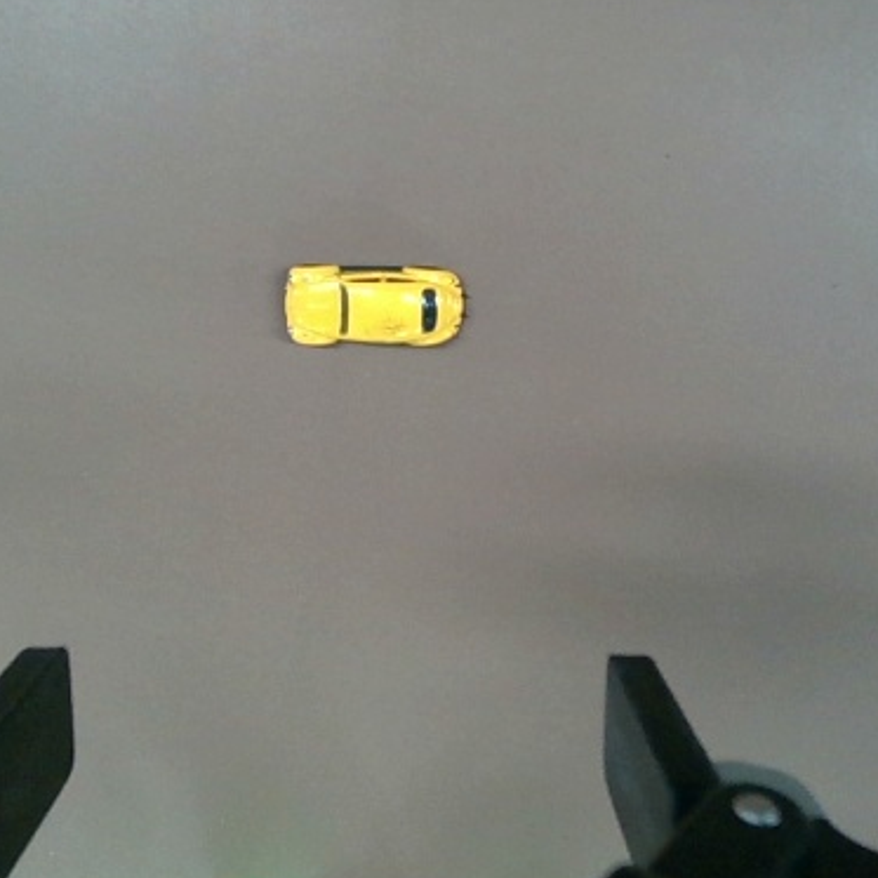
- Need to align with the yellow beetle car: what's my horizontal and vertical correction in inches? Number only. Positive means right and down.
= [-1.1, -1.5]
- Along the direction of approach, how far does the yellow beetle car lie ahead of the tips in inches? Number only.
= 14.7
